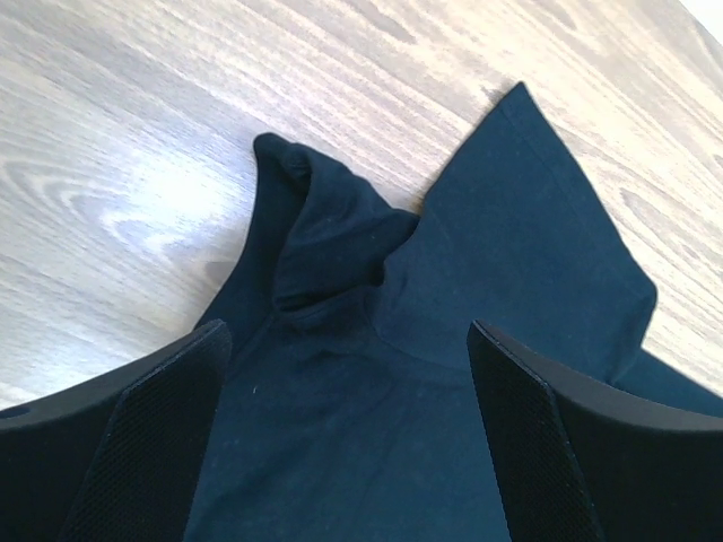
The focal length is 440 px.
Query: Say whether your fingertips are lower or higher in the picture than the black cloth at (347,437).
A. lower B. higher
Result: B.
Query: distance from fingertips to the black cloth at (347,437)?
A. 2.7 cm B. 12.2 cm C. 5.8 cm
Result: B.
